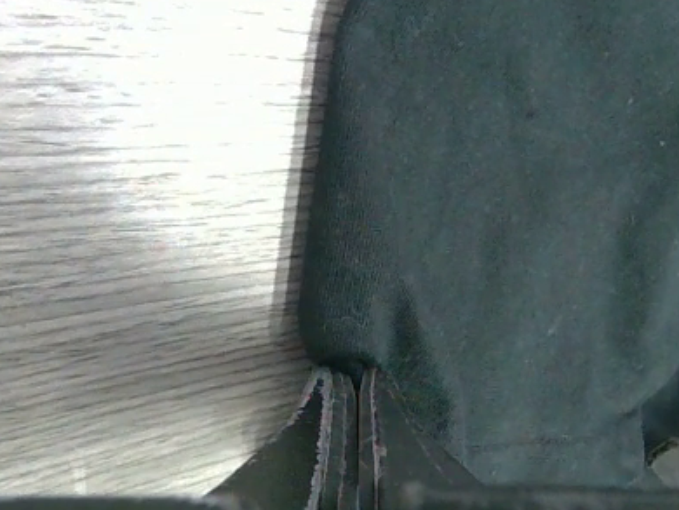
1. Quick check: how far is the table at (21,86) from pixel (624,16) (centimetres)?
The distance separating the table at (21,86) and pixel (624,16) is roughly 12.6cm.
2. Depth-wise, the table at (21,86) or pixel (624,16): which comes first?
Between the table at (21,86) and pixel (624,16), the one closer to the camera is the table at (21,86).
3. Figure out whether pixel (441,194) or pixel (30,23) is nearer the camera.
In this photo, of pixel (30,23) and pixel (441,194), the one closer to the camera is pixel (30,23).
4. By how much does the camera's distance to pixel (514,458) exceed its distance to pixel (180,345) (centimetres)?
Along the depth axis, pixel (514,458) lies beyond pixel (180,345) by 6.5cm.
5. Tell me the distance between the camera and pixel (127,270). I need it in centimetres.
By my estimate, pixel (127,270) is 11.5cm from the camera.
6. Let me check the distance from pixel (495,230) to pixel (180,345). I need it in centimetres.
The straight-line distance between pixel (495,230) and pixel (180,345) is 7.5cm.
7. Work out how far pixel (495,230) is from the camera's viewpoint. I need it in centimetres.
In this image, the depth of pixel (495,230) is roughly 15.5cm.
